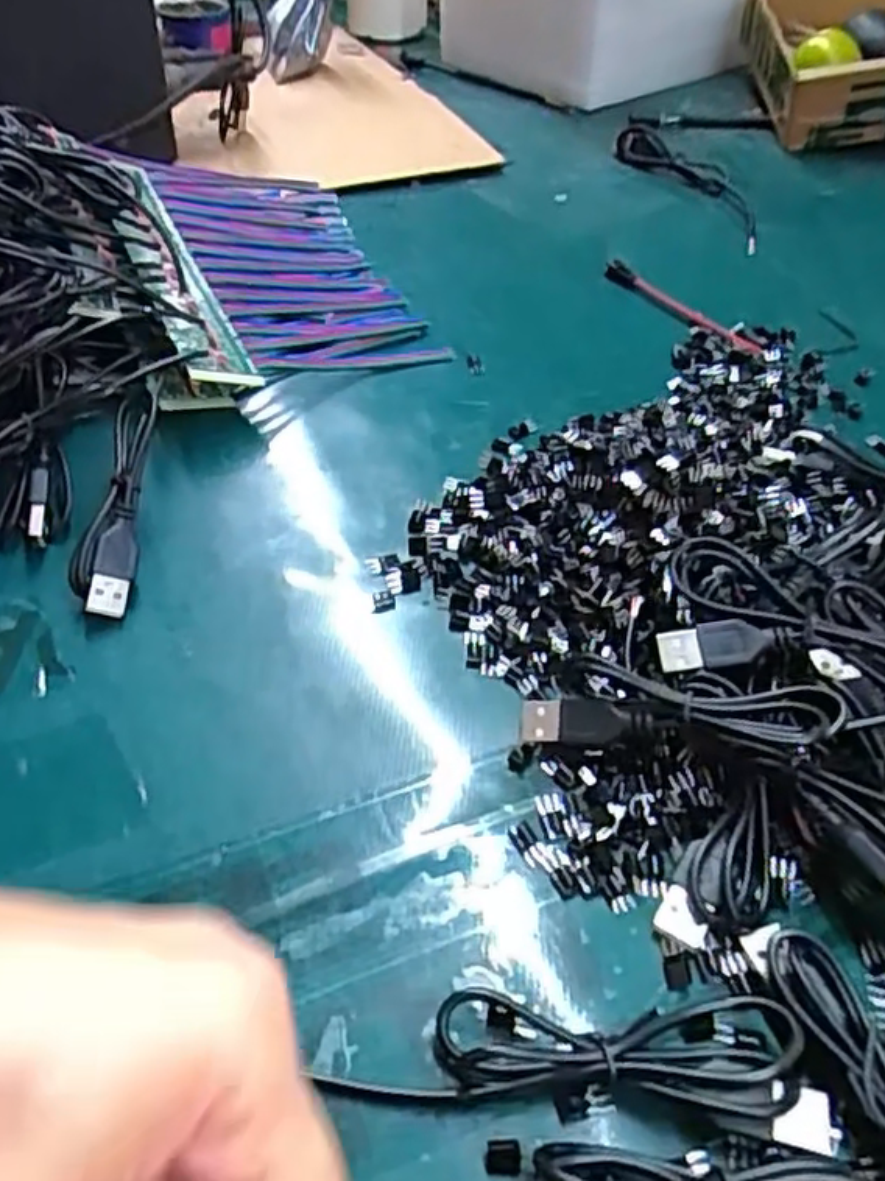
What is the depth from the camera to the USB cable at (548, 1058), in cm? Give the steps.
Edge pixels: (310, 1077), (790, 1103)
Actual size across the view ≈ 11.0 cm
Size in the image = √((790 − 310)² + (1103 − 1077)²) = 481 px
Focal length ≈ 920 px
Depth = focal length × actual size ÷ size in the image = 920 × 11.0 ÷ 481 = 21.0 cm
